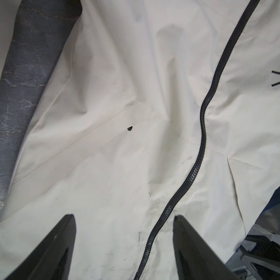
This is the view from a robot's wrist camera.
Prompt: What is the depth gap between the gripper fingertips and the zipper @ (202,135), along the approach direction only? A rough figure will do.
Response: around 6 inches

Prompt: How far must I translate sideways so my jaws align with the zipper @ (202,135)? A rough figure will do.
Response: right by 5 inches

